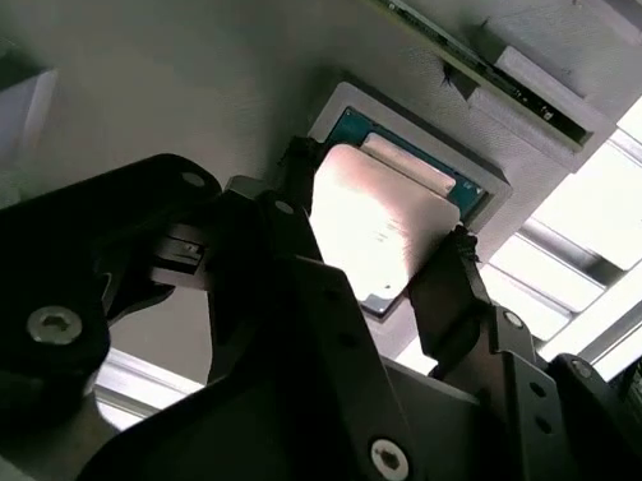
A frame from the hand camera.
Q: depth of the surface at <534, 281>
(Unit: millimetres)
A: Approximately 180 mm
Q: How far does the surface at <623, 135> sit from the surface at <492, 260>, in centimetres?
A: Approximately 5.6 cm
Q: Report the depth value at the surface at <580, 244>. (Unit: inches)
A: Approximately 6.8 in
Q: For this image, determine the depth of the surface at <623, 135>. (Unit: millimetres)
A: Approximately 151 mm
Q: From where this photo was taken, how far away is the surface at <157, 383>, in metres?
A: Approximately 0.217 m
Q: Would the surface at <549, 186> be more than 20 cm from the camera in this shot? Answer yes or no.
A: No
